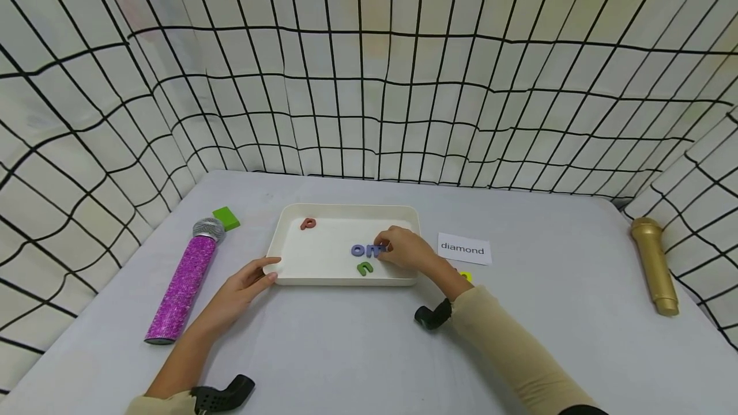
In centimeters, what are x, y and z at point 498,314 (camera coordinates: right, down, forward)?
(14.5, 14.8, 34.9)

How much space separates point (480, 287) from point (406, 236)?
139 mm

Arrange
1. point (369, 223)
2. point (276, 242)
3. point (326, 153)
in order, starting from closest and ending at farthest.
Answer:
point (276, 242) < point (369, 223) < point (326, 153)

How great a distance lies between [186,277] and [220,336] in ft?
0.40

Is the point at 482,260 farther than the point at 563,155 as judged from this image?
No

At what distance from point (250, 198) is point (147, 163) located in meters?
0.19

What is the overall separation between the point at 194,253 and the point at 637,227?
0.84 meters

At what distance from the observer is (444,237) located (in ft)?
1.87

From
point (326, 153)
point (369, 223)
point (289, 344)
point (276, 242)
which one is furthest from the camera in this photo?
point (326, 153)

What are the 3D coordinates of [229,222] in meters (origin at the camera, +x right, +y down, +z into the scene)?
(-0.297, 0.034, 0.549)

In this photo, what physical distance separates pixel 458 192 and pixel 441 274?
1.057 ft

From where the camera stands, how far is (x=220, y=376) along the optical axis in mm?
367

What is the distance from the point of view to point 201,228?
50.1cm

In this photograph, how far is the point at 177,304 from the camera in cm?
40.6

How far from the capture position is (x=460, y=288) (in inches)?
15.40

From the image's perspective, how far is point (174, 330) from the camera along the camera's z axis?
0.39m

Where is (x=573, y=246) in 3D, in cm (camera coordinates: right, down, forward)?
(38.2, 8.7, 56.0)

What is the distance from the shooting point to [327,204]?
1.977ft

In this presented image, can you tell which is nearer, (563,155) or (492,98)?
(492,98)

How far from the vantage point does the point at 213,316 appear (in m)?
0.36

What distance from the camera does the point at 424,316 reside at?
0.42 m

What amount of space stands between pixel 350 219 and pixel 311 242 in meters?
0.10
